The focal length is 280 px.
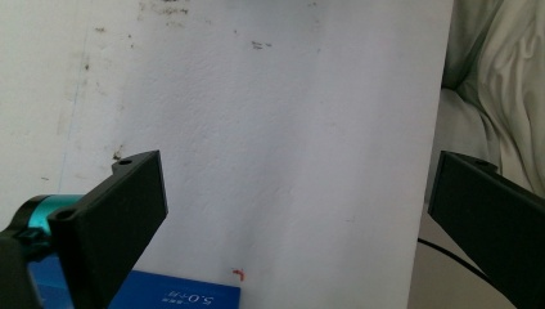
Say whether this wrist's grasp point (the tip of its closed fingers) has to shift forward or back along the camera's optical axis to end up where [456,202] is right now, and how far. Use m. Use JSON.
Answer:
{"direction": "back", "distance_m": 0.028}

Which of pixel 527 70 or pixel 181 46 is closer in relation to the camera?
pixel 181 46

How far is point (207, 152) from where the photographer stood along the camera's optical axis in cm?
22.5

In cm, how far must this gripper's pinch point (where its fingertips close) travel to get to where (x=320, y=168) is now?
12.1

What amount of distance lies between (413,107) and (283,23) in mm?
130

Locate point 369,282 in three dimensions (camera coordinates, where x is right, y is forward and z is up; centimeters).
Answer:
(8.1, 23.1, -10.7)

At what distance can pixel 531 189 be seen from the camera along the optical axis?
0.330 m

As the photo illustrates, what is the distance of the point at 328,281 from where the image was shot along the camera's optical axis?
229mm

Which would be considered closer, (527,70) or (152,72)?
(152,72)

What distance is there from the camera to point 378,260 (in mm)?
232

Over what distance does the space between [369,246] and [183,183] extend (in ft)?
0.531

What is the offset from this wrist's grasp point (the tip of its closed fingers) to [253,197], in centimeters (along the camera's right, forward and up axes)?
(-2.5, 11.3, -2.7)

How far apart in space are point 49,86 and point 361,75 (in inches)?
9.93

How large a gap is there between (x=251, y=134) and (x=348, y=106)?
8.5 cm

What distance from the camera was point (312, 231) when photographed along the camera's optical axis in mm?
229

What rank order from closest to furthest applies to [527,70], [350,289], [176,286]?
[176,286], [350,289], [527,70]

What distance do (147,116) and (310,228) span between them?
160 mm

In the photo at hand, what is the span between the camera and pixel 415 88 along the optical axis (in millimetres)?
237

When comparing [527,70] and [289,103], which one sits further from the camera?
[527,70]

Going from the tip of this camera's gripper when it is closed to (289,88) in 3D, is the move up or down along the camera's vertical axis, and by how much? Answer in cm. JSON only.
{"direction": "up", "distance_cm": 6.2}

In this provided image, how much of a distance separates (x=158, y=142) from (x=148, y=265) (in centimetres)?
9.8

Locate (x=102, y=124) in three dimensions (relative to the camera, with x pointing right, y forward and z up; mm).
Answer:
(-136, 221, 24)

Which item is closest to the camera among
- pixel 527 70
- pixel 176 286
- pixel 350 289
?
pixel 176 286

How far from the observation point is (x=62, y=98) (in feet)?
0.719

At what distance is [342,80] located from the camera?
0.765 feet

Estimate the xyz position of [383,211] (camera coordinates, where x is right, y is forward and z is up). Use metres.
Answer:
(0.093, 0.233, -0.048)

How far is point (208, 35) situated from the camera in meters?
0.227
